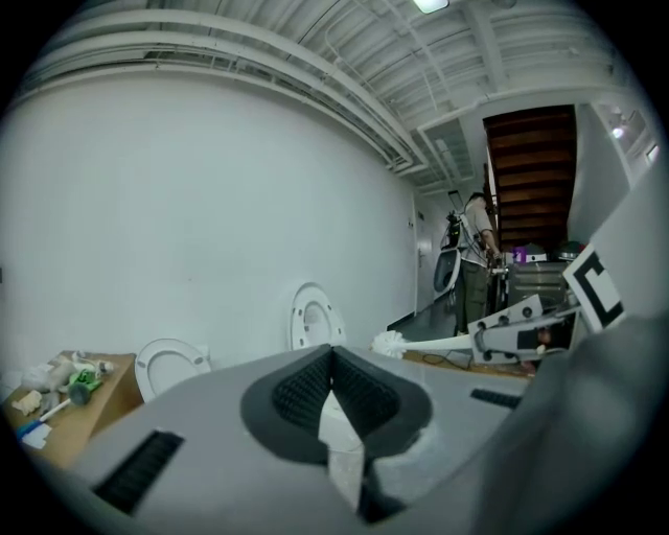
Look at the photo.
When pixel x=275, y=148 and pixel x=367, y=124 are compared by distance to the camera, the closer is pixel x=275, y=148.
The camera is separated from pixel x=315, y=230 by 1197 mm.
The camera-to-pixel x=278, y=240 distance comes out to 1006 mm.
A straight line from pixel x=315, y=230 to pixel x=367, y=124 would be 1407 mm long.
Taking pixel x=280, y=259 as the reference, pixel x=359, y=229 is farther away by 519 mm.
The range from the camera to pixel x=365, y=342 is 1572 mm.
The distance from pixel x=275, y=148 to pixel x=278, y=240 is 709 mm.
